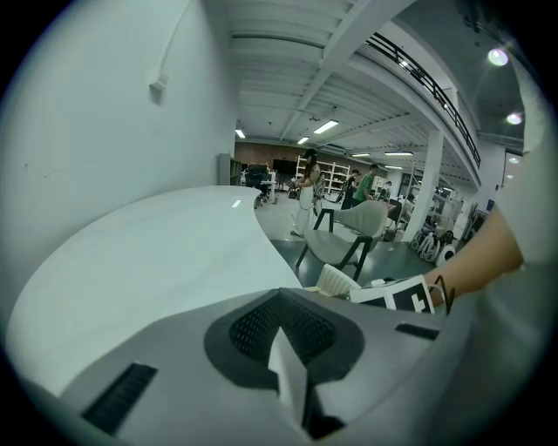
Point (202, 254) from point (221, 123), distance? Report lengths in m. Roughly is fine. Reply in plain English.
The vector from point (202, 254) to point (221, 123) has a length of 1.78m.
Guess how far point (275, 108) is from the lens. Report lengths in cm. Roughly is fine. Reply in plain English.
Relative to the camera, point (275, 108) sits at a depth of 280cm.
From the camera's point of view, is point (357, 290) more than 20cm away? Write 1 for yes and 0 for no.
0
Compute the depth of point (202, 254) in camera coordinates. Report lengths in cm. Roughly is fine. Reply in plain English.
Point (202, 254) sits 21cm from the camera.
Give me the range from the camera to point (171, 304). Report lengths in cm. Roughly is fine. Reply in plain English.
Relative to the camera, point (171, 304) sits at a depth of 11cm.
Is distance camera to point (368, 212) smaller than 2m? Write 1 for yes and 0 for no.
1
